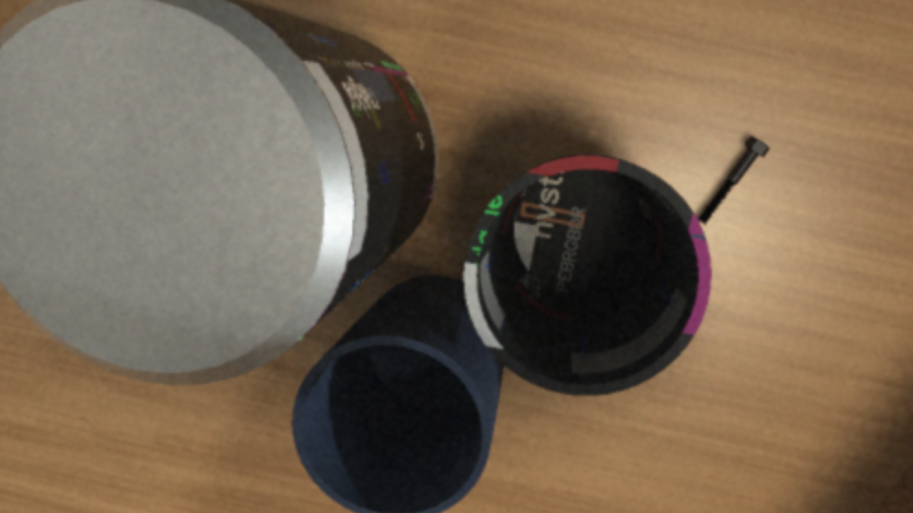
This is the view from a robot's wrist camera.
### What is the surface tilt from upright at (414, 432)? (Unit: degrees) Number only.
1

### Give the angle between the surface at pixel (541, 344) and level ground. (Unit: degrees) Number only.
87

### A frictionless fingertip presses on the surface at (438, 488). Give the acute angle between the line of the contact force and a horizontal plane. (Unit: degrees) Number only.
0

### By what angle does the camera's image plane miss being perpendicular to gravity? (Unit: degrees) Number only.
14

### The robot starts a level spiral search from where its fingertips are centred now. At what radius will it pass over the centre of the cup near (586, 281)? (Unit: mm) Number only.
51

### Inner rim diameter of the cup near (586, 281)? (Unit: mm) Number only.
50

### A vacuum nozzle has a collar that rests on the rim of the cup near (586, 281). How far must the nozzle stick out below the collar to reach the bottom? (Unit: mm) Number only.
69

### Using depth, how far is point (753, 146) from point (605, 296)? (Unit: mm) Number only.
61

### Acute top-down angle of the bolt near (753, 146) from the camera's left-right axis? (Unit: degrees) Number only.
58

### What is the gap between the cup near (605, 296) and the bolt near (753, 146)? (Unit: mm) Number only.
13

